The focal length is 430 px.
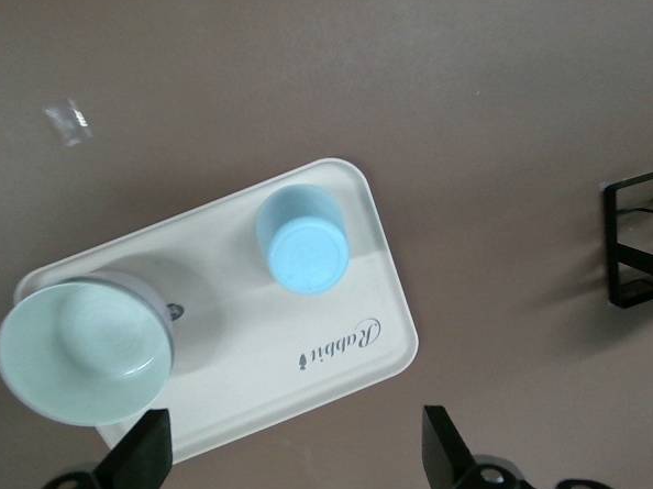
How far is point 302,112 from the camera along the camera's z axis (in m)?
0.346

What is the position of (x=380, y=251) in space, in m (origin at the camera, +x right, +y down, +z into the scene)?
(0.049, 0.006, 0.387)

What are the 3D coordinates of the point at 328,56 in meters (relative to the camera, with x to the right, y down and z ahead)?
(0.001, -0.148, 0.337)

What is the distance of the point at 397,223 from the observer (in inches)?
15.13

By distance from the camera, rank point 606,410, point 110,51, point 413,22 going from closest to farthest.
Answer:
point 110,51, point 413,22, point 606,410

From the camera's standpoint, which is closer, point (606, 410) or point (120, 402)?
point (120, 402)

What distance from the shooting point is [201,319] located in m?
0.380

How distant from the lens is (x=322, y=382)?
415mm

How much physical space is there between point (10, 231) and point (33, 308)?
7.5 cm

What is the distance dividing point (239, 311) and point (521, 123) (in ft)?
0.987

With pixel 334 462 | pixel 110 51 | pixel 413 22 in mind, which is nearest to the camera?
pixel 110 51

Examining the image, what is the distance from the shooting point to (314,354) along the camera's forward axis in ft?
1.333

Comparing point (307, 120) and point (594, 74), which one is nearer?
point (307, 120)

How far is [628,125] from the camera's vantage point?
0.391 m

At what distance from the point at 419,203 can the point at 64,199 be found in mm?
295

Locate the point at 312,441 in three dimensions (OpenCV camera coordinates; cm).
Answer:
(-1.4, 20.4, 43.5)

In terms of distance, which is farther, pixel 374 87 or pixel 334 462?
pixel 334 462

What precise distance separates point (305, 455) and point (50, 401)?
9.64 inches

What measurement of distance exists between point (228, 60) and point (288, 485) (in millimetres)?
416

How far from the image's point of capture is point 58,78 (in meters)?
0.314

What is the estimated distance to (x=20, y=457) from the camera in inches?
15.46

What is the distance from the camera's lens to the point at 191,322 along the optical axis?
37.9 centimetres

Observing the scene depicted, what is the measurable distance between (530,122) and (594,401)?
0.329m
